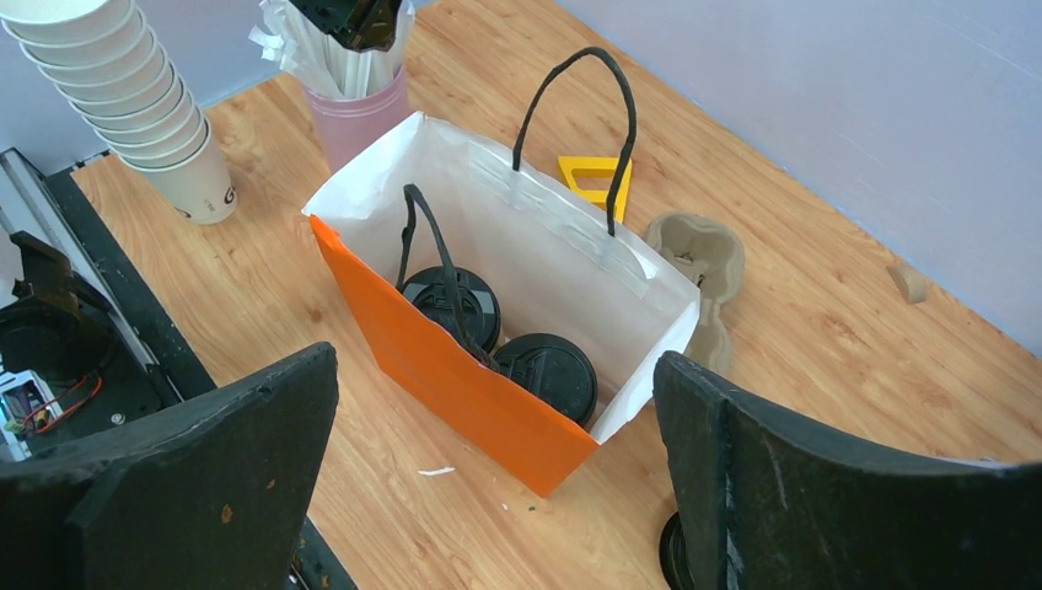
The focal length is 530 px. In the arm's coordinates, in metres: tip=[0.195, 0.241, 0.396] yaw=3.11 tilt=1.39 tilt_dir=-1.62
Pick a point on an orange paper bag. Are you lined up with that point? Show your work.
Orange paper bag: at (584, 285)
Where the gripper would land if it went straight down: (475, 516)
Error right in the image: about 0.069 m
Error up in the image: about 0.131 m
Image right, in the arm's axes = (cos(yaw), sin(yaw)) = (cos(3.11), sin(3.11)) = (-1.000, 0.032)
Image up, in the arm's axes = (-sin(yaw), cos(yaw)) = (-0.032, -1.000)
Move = error right * image right + error up * image up = 0.069 * (-1.000, 0.032) + 0.131 * (-0.032, -1.000) = (-0.073, -0.129) m
New position = tip + move = (0.195, 0.241) + (-0.073, -0.129) = (0.122, 0.112) m
Distance to move = sqrt((-0.073)^2 + (-0.129)^2) = 0.148 m
Lined up (within 0.02 m)? 0.148 >= 0.02, so no
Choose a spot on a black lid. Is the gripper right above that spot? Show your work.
Black lid: at (544, 363)
Where the gripper would land if it went straight down: (475, 516)
Error right in the image: about 0.049 m
Error up in the image: about 0.100 m
Image right, in the arm's axes = (cos(yaw), sin(yaw)) = (cos(3.11), sin(3.11)) = (-1.000, 0.032)
Image up, in the arm's axes = (-sin(yaw), cos(yaw)) = (-0.032, -1.000)
Move = error right * image right + error up * image up = 0.049 * (-1.000, 0.032) + 0.100 * (-0.032, -1.000) = (-0.052, -0.098) m
New position = tip + move = (0.195, 0.241) + (-0.052, -0.098) = (0.143, 0.143) m
Distance to move = sqrt((-0.052)^2 + (-0.098)^2) = 0.111 m
Lined up (within 0.02 m)? 0.111 >= 0.02, so no
